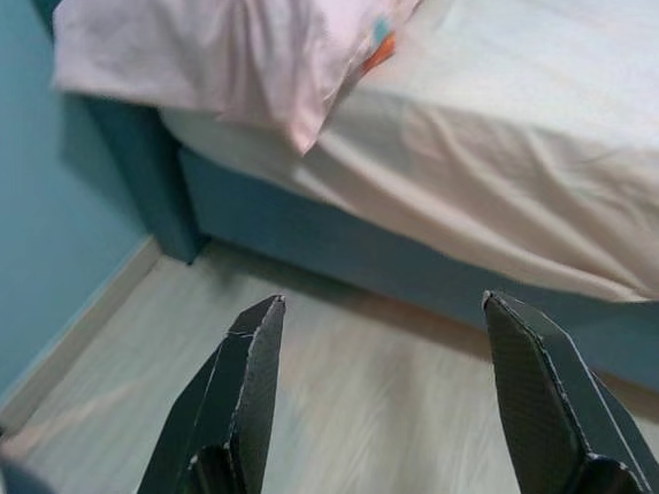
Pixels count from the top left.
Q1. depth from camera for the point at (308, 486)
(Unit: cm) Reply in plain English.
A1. That's 69.4 centimetres.

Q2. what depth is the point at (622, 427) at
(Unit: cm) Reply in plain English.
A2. 6.9 centimetres, roughly.

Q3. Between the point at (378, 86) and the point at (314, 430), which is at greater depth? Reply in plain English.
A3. The more distant is the point at (314, 430).

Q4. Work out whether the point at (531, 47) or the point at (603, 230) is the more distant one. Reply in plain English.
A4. The point at (531, 47) is deeper.

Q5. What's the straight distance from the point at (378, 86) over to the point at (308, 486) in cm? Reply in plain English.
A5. My estimate is 57.3 centimetres.

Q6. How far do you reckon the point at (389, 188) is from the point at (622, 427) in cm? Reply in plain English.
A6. 51.0 centimetres

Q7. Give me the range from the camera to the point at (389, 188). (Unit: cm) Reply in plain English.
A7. Roughly 56.8 centimetres from the viewpoint.

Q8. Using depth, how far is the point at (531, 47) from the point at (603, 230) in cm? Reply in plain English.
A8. About 27.3 centimetres apart.

